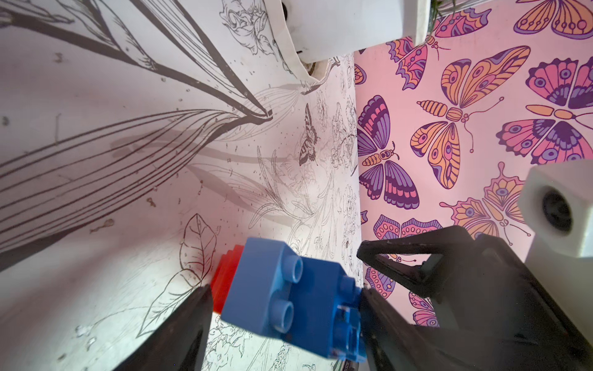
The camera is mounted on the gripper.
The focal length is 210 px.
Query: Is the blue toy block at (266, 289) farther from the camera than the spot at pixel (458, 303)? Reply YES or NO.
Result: NO.
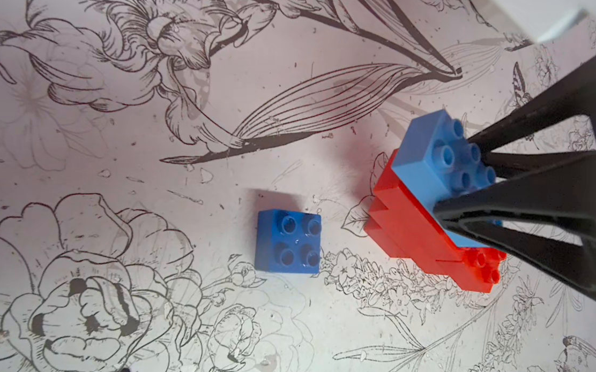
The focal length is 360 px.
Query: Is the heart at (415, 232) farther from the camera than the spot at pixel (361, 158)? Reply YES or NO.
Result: NO.
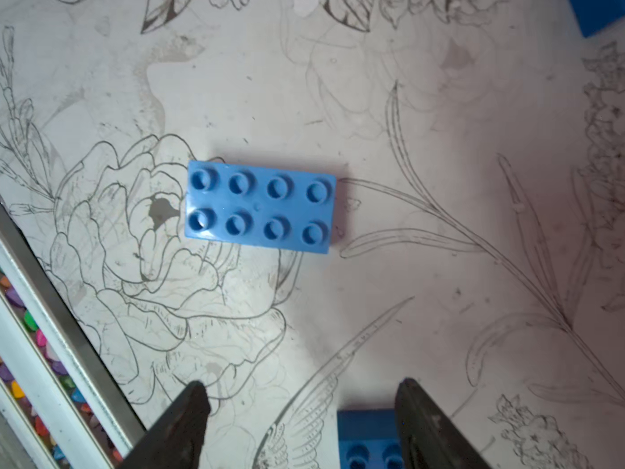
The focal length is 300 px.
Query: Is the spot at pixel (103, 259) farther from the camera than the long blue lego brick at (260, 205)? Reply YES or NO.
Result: YES.
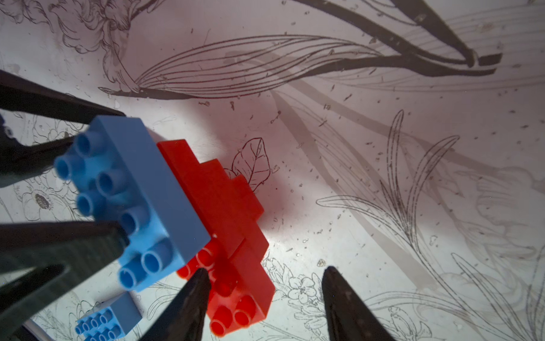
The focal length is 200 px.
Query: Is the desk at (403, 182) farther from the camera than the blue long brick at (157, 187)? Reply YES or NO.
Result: YES.
